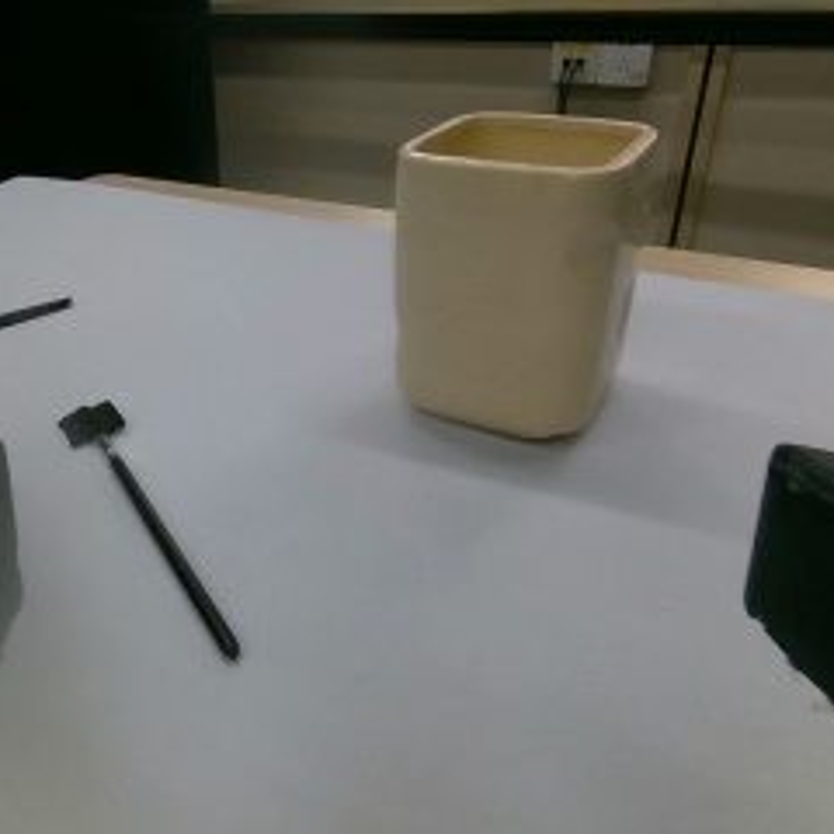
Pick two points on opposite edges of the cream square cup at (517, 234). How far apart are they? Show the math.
True span ≈ 13.3 cm
Edges: (498, 430), (530, 116)
Span in pixels = √((530 − 498)² + (430 − 116)²) = 316 px
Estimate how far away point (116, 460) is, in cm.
30.2
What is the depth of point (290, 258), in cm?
49.3
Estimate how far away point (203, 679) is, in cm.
21.7
